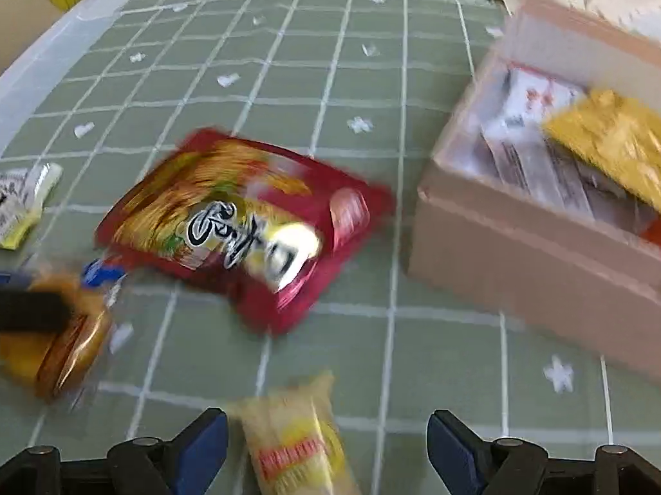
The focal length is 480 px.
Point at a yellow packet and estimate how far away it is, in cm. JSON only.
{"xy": [309, 476], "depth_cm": 15.0}
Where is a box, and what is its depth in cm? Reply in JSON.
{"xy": [615, 283], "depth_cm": 14.8}
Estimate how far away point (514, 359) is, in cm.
18.9
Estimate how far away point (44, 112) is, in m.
0.316
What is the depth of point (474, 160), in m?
0.225
